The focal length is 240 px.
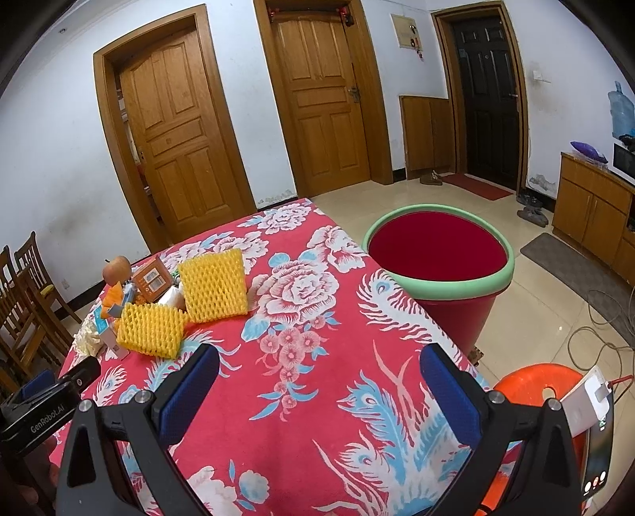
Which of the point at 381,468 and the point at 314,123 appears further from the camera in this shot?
the point at 314,123

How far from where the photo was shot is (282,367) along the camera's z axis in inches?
7.81

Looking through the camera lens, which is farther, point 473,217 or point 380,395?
point 473,217

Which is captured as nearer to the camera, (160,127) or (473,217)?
(473,217)

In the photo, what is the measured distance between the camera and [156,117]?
137.2 cm

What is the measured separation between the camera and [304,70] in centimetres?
155.9

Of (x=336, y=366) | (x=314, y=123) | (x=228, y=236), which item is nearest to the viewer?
(x=336, y=366)

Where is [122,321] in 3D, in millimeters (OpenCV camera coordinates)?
(-223, 51, 207)

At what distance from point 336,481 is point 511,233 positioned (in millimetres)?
1704

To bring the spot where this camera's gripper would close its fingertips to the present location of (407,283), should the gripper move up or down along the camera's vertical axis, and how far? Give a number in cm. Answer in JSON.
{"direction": "up", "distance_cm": 2.8}

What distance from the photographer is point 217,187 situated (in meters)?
1.869

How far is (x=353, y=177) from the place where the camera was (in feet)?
7.563

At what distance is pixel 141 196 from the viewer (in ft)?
5.008

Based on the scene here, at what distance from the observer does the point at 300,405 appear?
0.166 metres

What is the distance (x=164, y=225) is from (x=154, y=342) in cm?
220.2

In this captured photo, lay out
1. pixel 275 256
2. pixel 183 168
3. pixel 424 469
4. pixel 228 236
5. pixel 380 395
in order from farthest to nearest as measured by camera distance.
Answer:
pixel 183 168
pixel 228 236
pixel 275 256
pixel 380 395
pixel 424 469

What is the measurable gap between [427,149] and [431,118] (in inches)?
14.08

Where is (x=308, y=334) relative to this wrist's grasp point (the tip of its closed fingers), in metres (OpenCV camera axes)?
(-0.010, 0.018, 0.095)

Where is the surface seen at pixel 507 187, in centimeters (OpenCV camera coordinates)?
(194.3, -90.7, 182.9)

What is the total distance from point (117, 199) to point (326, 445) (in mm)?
2101

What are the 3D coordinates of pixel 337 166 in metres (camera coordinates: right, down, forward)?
(0.187, -1.061, 2.193)

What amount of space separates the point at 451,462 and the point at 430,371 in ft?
0.280

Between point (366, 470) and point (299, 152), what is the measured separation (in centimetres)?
222.1

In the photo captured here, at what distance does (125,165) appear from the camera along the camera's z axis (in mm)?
1277

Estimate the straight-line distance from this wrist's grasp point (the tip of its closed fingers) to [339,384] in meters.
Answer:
0.069

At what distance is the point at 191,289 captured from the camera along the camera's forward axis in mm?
255

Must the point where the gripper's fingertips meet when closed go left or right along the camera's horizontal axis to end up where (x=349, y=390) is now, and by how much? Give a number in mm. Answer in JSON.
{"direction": "right", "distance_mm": 22}
